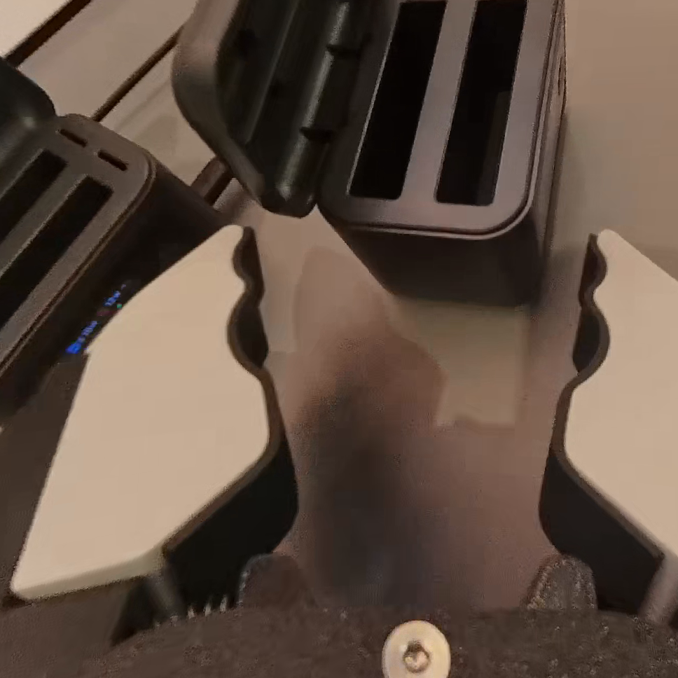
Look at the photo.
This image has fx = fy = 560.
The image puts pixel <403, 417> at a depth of 15.3 centimeters.
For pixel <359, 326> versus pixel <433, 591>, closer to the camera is pixel <433, 591>.
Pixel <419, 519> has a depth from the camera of 14.5 centimeters.
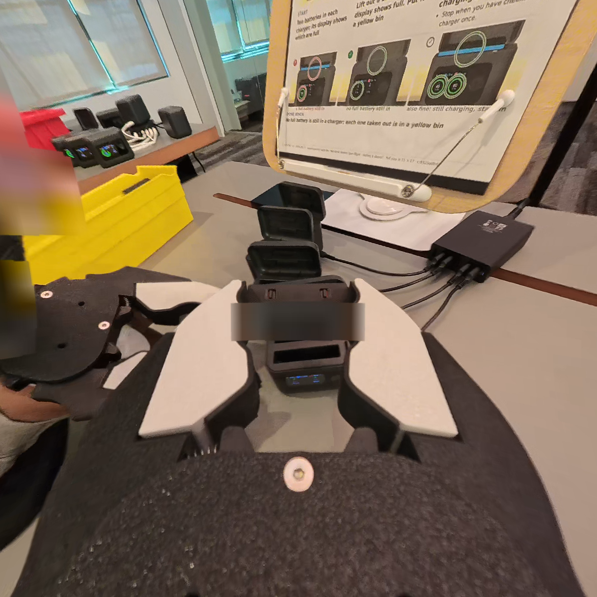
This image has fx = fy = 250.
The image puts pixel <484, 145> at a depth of 21.1 centimeters.
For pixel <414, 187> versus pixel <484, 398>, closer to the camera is pixel <484, 398>.
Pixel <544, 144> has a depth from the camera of 194.4 centimeters.
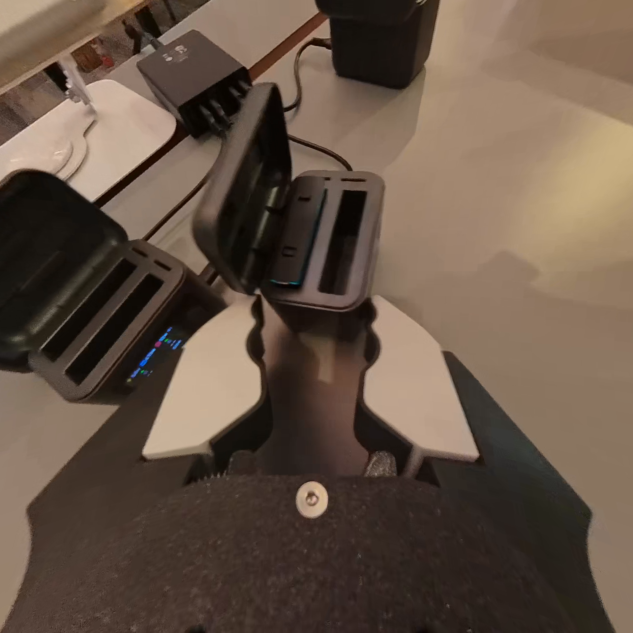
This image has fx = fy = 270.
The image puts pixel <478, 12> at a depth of 24.2 centimeters.
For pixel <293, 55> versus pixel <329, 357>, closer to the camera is pixel <329, 357>.
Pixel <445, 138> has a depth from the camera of 19.6 centimeters.
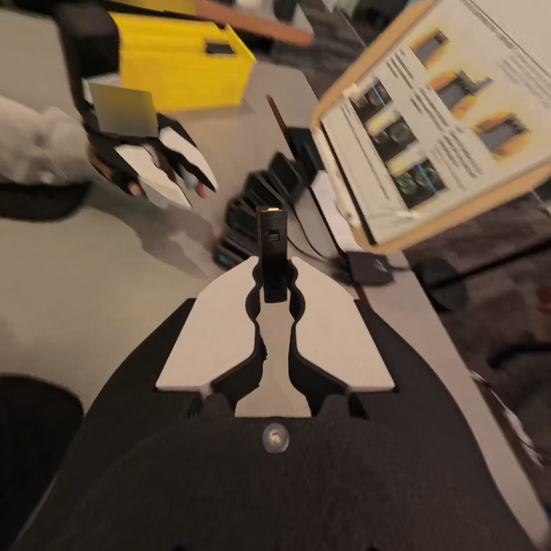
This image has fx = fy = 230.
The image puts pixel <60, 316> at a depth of 28.8 centimeters.
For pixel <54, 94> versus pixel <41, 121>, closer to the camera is pixel <41, 121>.
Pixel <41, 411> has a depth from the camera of 23.8 centimeters.
